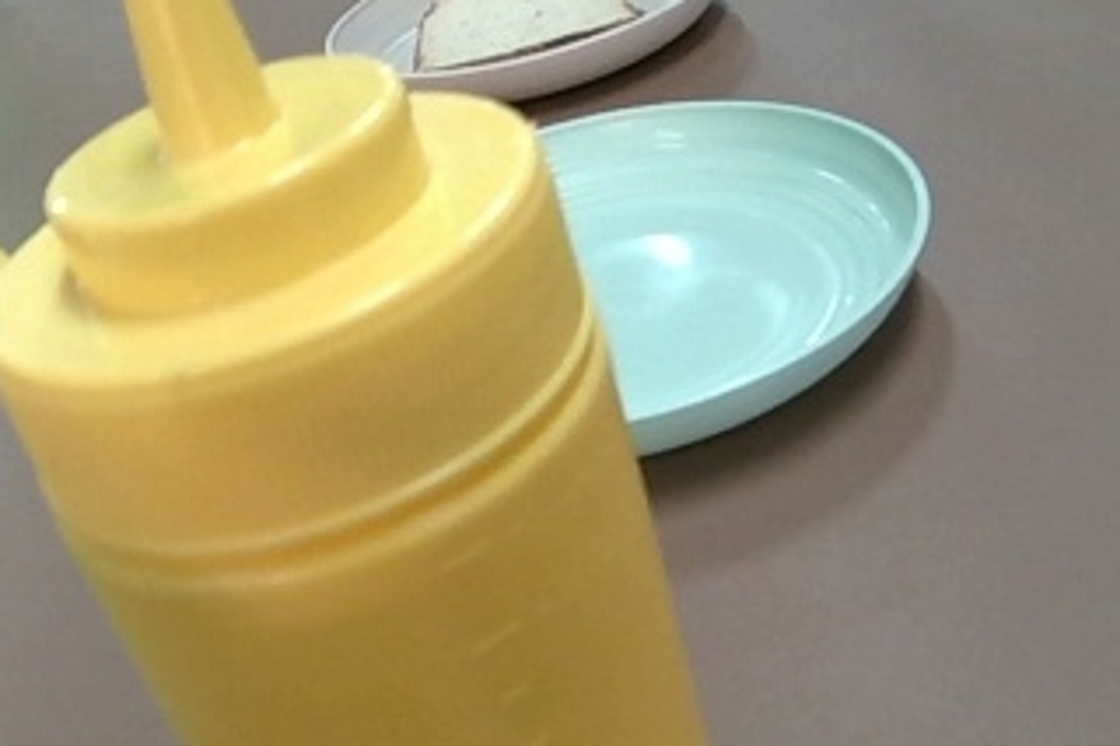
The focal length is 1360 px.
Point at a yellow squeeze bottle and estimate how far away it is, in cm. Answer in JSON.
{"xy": [390, 600], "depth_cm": 12.6}
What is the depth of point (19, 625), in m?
0.371
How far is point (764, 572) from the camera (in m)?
0.315
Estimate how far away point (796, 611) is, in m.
0.302
